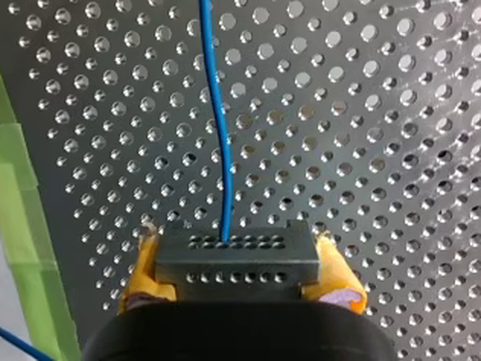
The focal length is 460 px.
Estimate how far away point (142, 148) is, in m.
0.312
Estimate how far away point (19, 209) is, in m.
0.339
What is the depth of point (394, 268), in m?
0.320
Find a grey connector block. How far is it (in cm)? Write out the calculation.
Position in the image: (254, 268)
Edge pixels: (155, 266), (316, 259)
Size in pixels = √((316 - 155)² + (266 - 259)²) = 161 px
Real size ≈ 4.1 cm
Depth = focal length × real size / size in pixels = 460 × 4.1 / 161 = 11.7 cm
